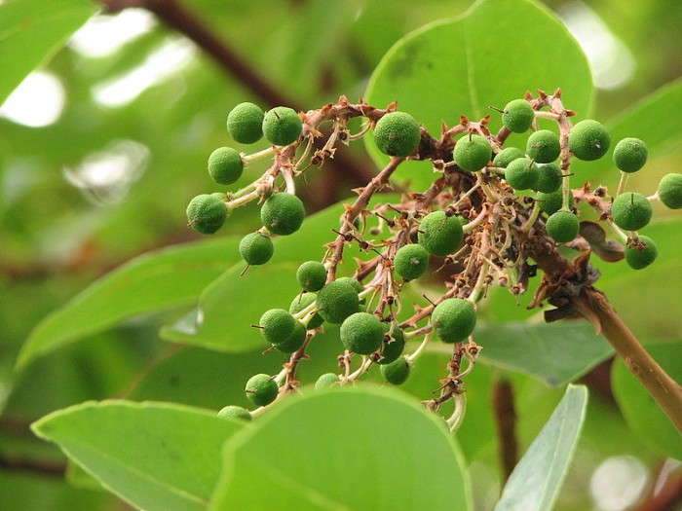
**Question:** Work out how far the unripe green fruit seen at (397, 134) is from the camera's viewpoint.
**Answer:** 10.3 in.

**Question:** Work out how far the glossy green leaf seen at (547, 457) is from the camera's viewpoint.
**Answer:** 9.5 in.

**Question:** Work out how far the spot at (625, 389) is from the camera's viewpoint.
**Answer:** 14.2 in.

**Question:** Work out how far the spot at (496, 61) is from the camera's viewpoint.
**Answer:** 13.3 in.

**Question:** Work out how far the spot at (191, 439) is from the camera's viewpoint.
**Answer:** 9.4 in.

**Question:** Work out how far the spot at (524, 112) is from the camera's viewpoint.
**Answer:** 10.5 in.

